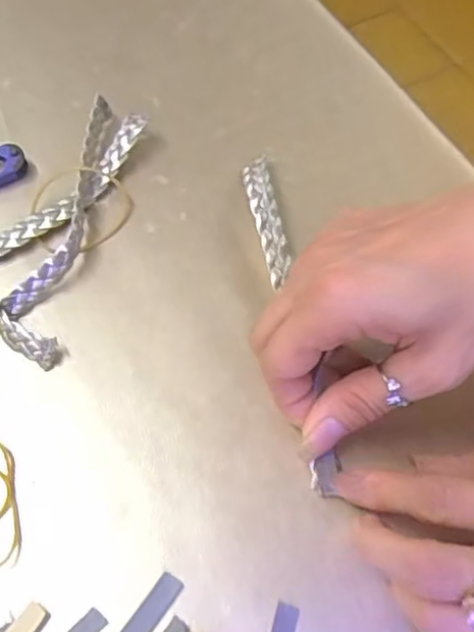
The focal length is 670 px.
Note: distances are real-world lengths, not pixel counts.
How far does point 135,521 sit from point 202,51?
0.265 metres

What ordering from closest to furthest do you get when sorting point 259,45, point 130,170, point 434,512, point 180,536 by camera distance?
point 434,512
point 180,536
point 130,170
point 259,45

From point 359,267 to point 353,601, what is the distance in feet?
0.416

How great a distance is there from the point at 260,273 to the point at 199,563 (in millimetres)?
135

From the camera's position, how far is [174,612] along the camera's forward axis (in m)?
0.249

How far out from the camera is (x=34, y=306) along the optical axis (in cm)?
30.5

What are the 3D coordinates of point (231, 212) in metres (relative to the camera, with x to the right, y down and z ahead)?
(-0.003, -0.051, 0.337)

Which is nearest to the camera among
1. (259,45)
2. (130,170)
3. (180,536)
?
(180,536)

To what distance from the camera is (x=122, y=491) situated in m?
0.270

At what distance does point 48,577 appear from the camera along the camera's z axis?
0.826 ft

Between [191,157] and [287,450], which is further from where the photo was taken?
[191,157]

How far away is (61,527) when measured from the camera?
0.262 metres

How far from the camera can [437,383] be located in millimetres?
250

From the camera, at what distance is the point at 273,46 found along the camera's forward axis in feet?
1.280

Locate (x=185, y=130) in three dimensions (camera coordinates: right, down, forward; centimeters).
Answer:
(-2.9, -9.8, 36.3)

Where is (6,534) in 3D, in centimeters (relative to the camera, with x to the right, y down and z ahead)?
(-9.1, 8.7, 25.6)

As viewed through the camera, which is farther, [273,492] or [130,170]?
[130,170]

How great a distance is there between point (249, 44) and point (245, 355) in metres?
0.193

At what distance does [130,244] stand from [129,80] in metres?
0.108

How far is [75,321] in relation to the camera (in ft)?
1.001

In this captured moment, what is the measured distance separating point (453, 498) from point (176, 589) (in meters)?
0.106

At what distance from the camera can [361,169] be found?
35.5cm
